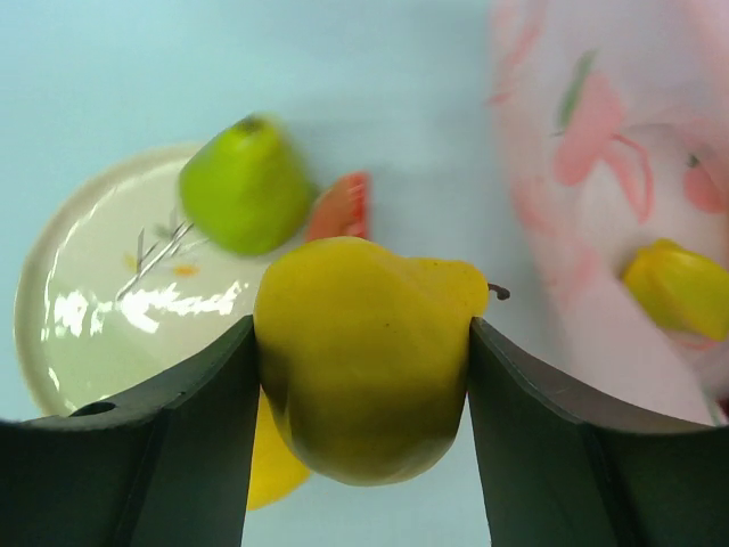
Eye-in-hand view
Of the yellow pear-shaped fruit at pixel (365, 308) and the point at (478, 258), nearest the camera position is the yellow pear-shaped fruit at pixel (365, 308).
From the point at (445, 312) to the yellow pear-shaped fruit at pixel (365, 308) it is 0.9 in.
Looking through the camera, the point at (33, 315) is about 9.9 in away.
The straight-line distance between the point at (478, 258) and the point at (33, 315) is 11.0 in.
